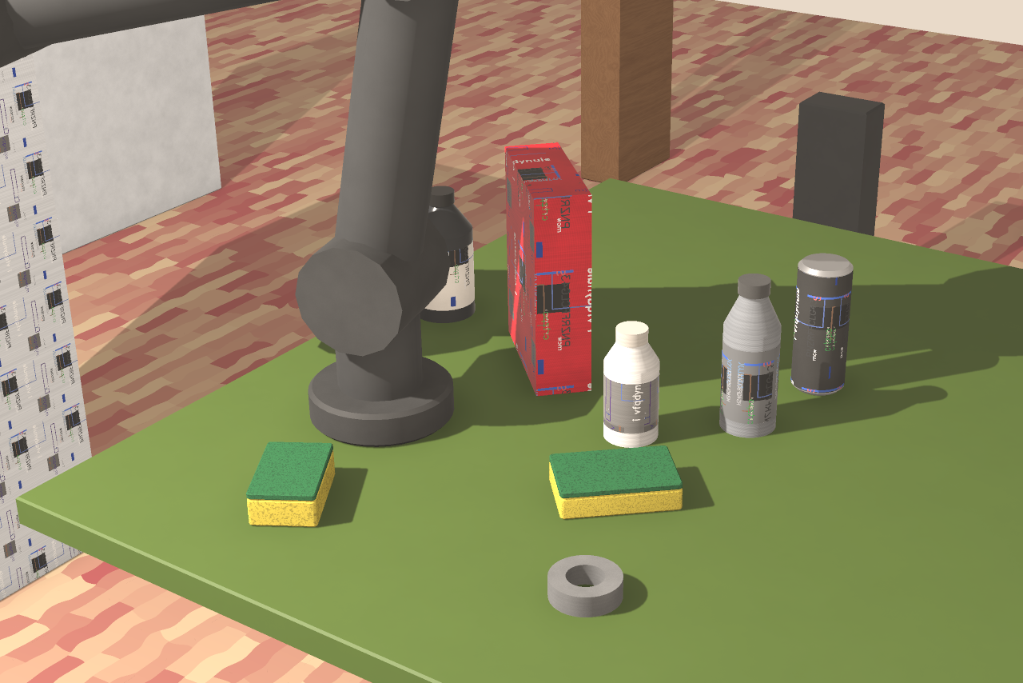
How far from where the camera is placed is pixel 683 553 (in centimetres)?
138.8

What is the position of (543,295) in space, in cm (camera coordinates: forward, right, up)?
(160.4, 3.1, 4.5)

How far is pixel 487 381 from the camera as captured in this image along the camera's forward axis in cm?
168.1

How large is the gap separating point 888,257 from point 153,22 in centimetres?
92.9

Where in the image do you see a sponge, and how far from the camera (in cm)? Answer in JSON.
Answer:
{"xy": [614, 482], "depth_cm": 144.1}

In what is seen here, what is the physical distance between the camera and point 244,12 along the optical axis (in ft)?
20.896

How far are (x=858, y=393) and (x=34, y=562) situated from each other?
5.591 ft

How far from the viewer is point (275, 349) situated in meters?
3.671

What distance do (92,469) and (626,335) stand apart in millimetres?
510

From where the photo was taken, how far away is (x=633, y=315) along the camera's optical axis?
1.820m

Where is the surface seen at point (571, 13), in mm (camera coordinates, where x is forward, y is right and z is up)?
(6269, 229, 1244)

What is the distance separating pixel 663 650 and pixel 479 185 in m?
3.399

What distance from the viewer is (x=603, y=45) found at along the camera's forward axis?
4.416 metres

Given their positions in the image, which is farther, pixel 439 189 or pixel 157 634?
pixel 157 634

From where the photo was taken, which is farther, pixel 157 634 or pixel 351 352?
pixel 157 634

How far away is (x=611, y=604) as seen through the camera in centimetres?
131.2

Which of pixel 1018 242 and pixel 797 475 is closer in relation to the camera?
pixel 797 475

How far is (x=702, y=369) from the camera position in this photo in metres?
1.697
